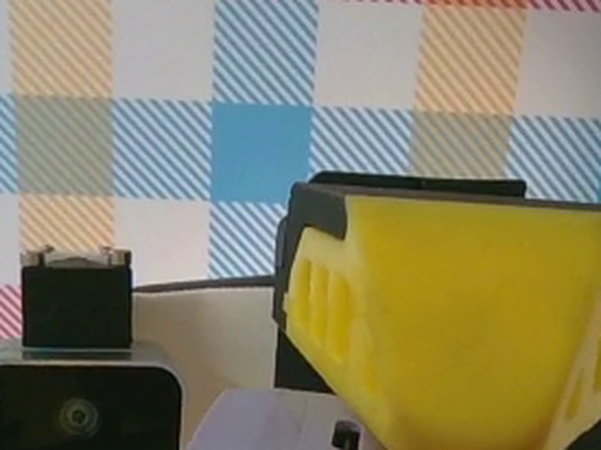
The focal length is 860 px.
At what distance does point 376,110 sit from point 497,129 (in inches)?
4.21

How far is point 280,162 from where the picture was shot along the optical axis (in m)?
0.78

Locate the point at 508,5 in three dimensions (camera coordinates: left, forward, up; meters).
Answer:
(-0.172, 0.756, 0.181)

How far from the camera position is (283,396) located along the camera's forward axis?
10.3cm

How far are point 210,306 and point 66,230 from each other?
0.63 meters

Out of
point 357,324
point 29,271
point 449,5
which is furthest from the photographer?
point 449,5

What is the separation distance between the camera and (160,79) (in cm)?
75.9

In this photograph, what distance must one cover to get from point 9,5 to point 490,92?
0.42 meters

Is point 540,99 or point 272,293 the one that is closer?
point 272,293

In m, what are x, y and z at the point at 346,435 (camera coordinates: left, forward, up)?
(-0.005, 0.097, -0.024)

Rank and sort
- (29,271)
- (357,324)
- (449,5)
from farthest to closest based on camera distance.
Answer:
1. (449,5)
2. (29,271)
3. (357,324)

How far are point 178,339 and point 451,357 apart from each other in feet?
0.35

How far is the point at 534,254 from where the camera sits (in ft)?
0.28

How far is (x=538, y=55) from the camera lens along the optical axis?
0.77 m

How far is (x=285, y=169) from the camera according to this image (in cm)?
77.9

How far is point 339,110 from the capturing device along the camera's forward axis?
0.77 meters

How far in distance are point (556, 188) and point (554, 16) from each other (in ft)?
0.48

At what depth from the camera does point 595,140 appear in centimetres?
78.3

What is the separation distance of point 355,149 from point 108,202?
0.23 m

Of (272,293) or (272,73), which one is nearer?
(272,293)

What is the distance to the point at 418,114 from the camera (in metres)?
0.77

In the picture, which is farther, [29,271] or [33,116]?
[33,116]

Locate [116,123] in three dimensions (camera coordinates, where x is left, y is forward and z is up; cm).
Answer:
(16.2, 76.5, 8.8)
